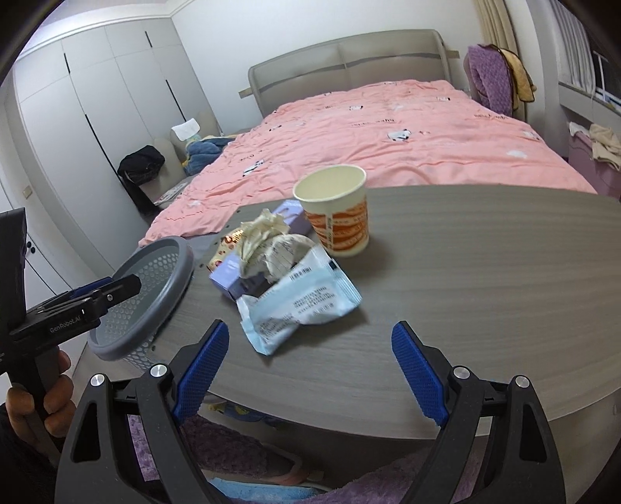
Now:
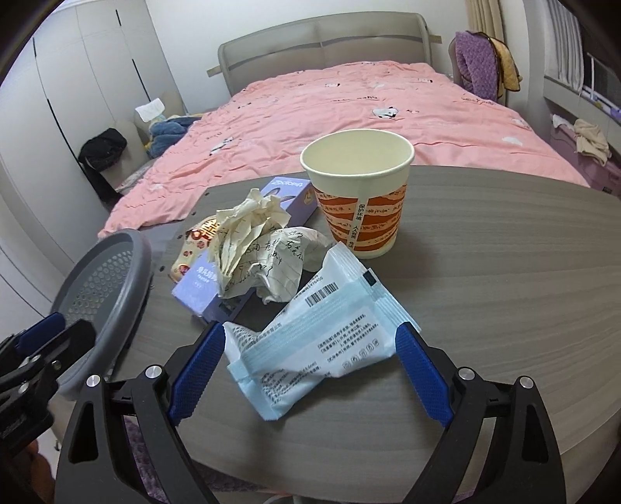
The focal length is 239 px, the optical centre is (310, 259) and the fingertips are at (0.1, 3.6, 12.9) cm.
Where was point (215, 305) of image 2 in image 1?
[237, 283]
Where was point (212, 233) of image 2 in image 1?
[239, 239]
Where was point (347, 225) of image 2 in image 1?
[324, 233]
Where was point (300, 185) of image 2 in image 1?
[302, 206]
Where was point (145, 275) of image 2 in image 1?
[188, 270]
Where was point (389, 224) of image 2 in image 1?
[354, 231]
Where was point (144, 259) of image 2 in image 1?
[187, 260]
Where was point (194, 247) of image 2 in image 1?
[226, 248]
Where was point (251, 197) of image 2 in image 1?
[263, 214]
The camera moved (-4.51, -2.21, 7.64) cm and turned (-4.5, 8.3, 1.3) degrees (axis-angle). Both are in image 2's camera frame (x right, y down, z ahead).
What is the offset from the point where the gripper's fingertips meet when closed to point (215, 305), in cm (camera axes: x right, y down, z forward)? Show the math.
Same point in image 1: (237, 283)
Lens distortion: small
Without the rotation = (237, 283) rotated by (4.5, -8.3, -1.3) degrees = (198, 267)
Disparity in y = 267 - 305 = -38 px
Pixels from centre = 267 - 259 = 8 px
Depth = (focal length · move down - pixels from centre · move ahead) / disparity = (239 · (-2.21) - 8 · 7.64) / (-38) = (-528.19 - 61.12) / (-38) = -589.31 / (-38) = 15.5 cm
Right of the camera ≈ -6.6 cm
Down from the camera ≈ 3.2 cm
Offset = (right, down, depth) - fingertips = (-6.6, 3.2, 15.5) - (0.1, 3.6, 12.9) = (-6.7, -0.4, 2.6) cm
Between the fingers? no
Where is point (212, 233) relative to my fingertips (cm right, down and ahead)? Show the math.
Same point in image 1: (239, 239)
Lens distortion: too large to triangulate
Estimated depth ≈ 20.0 cm
Right of the camera ≈ -8.9 cm
Down from the camera ≈ -2.3 cm
Offset = (right, down, depth) - fingertips = (-8.9, -2.3, 20.0) - (0.1, 3.6, 12.9) = (-9.0, -5.9, 7.1) cm
Between the fingers? no
